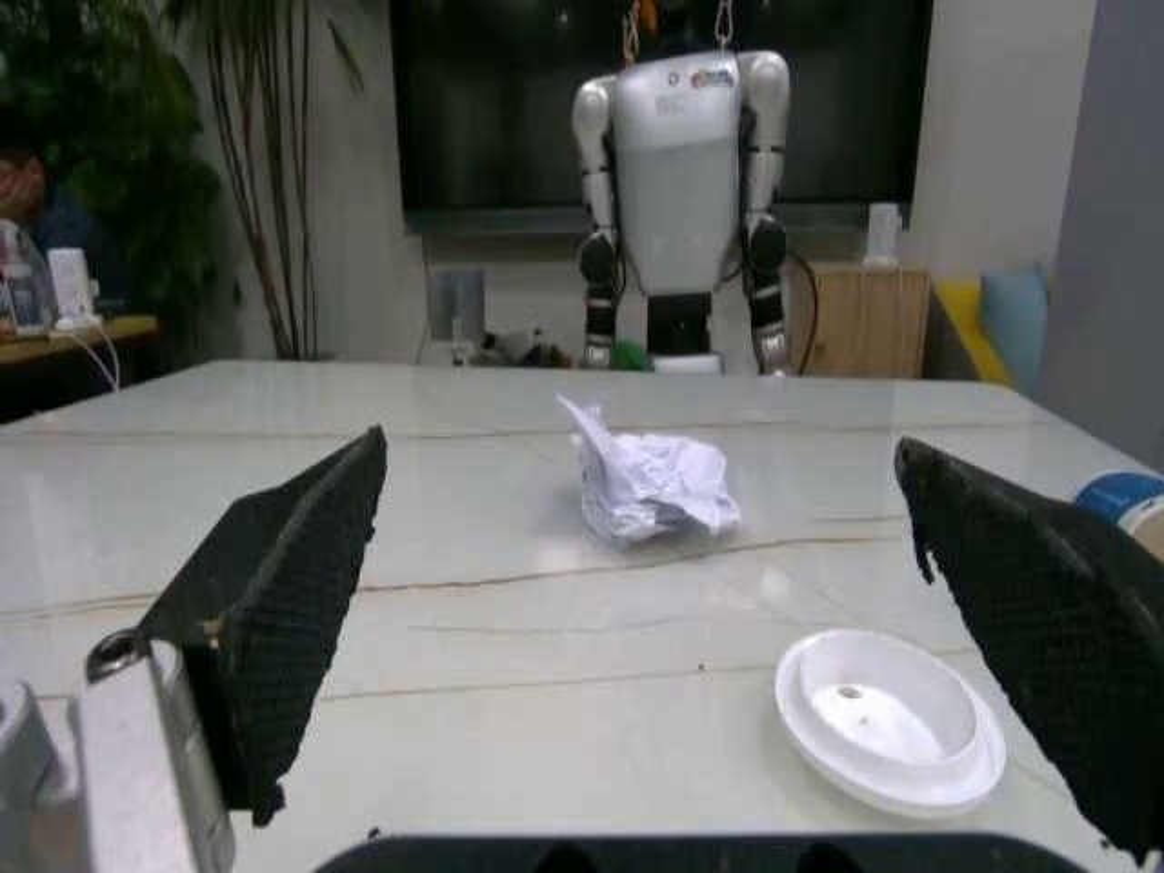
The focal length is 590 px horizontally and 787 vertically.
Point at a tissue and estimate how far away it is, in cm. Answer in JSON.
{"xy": [646, 477], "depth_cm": 45.1}
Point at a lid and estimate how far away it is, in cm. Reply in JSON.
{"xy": [886, 715], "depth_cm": 28.2}
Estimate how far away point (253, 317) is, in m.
2.733
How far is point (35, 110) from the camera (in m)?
2.023
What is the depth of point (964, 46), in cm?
199.9
